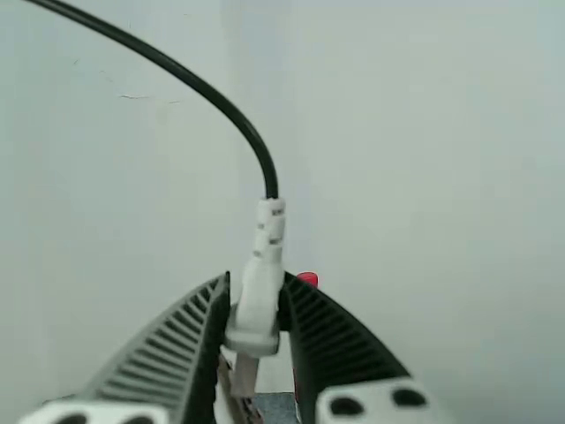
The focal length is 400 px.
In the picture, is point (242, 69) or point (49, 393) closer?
point (242, 69)

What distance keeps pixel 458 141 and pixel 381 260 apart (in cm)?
22.0

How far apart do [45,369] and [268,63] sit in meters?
0.676

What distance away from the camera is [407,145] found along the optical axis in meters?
0.618

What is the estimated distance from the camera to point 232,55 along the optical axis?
61.3 centimetres

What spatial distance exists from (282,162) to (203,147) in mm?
131

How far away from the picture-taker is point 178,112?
2.088ft

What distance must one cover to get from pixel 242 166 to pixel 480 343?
1.622 feet

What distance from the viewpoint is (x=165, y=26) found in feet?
2.022

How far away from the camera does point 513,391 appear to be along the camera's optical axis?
0.675 metres

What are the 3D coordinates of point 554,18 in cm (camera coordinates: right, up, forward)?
(38.8, 27.4, 55.9)

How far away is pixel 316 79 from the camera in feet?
2.001

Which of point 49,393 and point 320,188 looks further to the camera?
point 49,393

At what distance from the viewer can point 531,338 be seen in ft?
2.169

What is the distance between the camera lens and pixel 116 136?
0.653 metres

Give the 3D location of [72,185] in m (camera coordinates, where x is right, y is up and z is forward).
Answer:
(-0.352, 0.045, 0.677)
